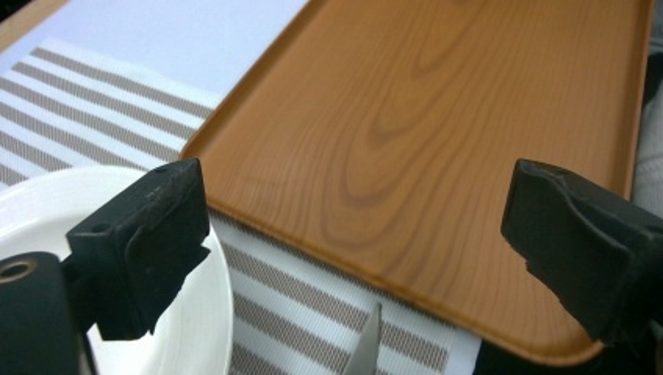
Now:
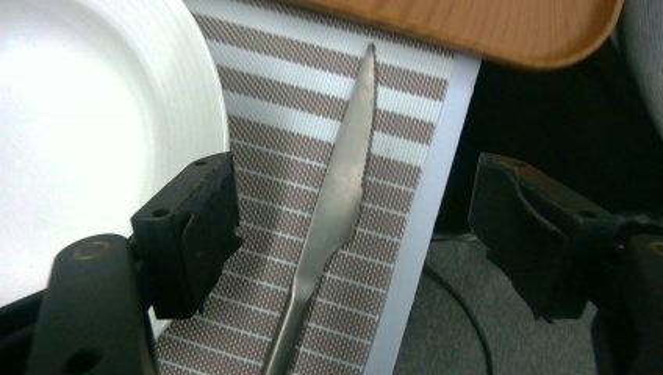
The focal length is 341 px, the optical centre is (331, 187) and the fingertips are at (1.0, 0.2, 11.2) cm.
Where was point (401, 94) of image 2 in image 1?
[401, 357]
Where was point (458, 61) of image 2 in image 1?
[459, 336]
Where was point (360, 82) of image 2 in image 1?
[364, 336]
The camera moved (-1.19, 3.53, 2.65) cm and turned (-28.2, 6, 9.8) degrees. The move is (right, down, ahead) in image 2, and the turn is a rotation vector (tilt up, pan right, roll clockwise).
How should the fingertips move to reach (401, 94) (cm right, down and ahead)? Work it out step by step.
In image 1: (401, 357)
Lens distortion: small
Corrected for the turn = (401, 357) rotated by (28.2, -6, -9.8) degrees = (370, 167)
Disparity in y = 167 - 94 = 73 px
Pixels from centre = 167 - 187 = -20 px
Depth = (focal length * move down - pixels from centre * move ahead) / disparity = (341 * 3.53 - (-20) * 2.65) / 73 = (1203.73 - (-53)) / 73 = 1256.73 / 73 = 17.2 cm
Right of the camera = (x - centre x) * depth / focal length = (401 - 331) * 17.2 / 341 = 3.5 cm
Down from the camera = (y - centre y) * depth / focal length = (94 - 187) * 17.2 / 341 = -4.7 cm
Offset = (right, down, depth) - fingertips = (3.5, -4.7, 17.2) - (1.0, 0.2, 11.2) = (2.5, -4.9, 6.0) cm
If I closed now, would that point be between the fingertips? no
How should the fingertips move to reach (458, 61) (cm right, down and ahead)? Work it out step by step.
In image 1: (459, 336)
Lens distortion: small
Corrected for the turn = (459, 336) rotated by (28.2, -6, -9.8) degrees = (419, 140)
Disparity in y = 140 - 61 = 79 px
Pixels from centre = 140 - 187 = -47 px
Depth = (focal length * move down - pixels from centre * move ahead) / disparity = (341 * 3.53 - (-47) * 2.65) / 79 = (1203.73 - (-124.55)) / 79 = 1328.28 / 79 = 16.8 cm
Right of the camera = (x - centre x) * depth / focal length = (458 - 331) * 16.8 / 341 = 6.3 cm
Down from the camera = (y - centre y) * depth / focal length = (61 - 187) * 16.8 / 341 = -6.2 cm
Offset = (right, down, depth) - fingertips = (6.3, -6.2, 16.8) - (1.0, 0.2, 11.2) = (5.3, -6.4, 5.6) cm
If I closed now, would that point be between the fingertips? no
